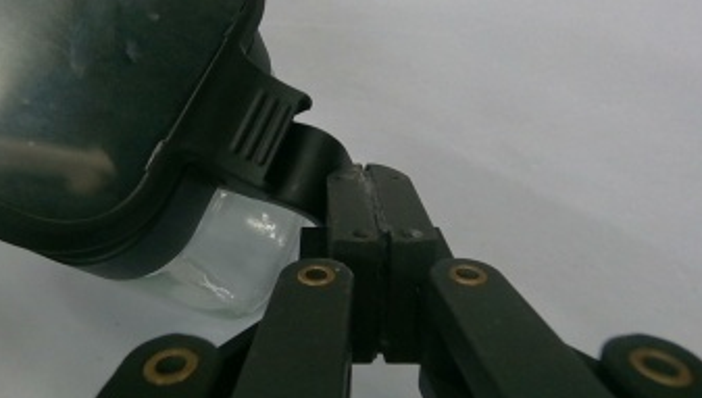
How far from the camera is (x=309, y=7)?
215 millimetres

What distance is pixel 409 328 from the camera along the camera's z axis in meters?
0.080

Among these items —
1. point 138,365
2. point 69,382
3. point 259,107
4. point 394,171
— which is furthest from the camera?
point 69,382

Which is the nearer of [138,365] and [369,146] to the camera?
[138,365]

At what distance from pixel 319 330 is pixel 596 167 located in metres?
0.138

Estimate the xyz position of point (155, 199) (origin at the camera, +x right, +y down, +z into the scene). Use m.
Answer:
(-0.041, 0.000, 0.093)

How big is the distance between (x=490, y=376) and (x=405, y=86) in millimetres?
151

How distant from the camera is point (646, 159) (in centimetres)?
15.9

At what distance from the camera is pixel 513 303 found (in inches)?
2.59

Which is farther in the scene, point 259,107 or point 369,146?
point 369,146

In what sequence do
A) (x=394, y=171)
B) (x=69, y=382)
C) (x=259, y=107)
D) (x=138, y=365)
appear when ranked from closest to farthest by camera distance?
(x=138, y=365) → (x=259, y=107) → (x=394, y=171) → (x=69, y=382)

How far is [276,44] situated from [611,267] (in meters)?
0.163

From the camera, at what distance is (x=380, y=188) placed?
0.097m

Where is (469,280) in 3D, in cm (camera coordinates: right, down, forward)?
(1.8, 1.3, 7.2)

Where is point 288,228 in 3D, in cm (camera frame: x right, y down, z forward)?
(-2.3, 1.1, 16.8)

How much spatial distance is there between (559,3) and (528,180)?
0.084m

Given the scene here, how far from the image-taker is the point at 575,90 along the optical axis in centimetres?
17.4

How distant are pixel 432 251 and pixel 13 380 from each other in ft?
0.575

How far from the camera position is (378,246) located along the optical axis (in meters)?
0.078

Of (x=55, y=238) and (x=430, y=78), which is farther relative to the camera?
(x=430, y=78)

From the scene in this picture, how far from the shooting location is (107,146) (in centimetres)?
9.6

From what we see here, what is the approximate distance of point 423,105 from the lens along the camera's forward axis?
0.182 metres

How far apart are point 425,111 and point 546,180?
52 mm
